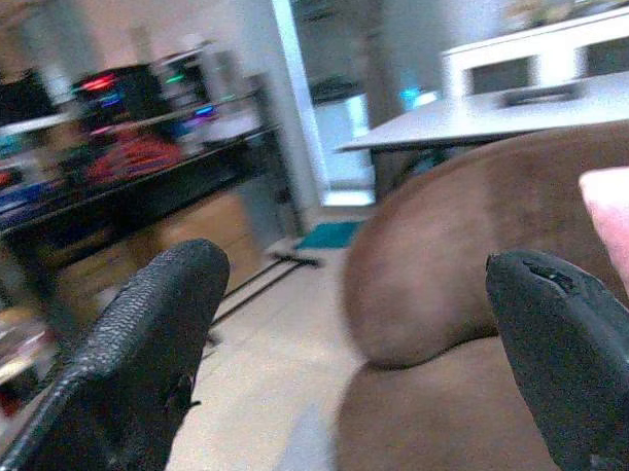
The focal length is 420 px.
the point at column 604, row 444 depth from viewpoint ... 0.062 m
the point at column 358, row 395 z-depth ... 0.767 m
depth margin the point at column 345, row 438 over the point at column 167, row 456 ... 0.622 m
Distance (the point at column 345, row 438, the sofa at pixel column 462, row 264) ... 0.375 m
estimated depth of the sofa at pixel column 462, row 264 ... 0.791 m
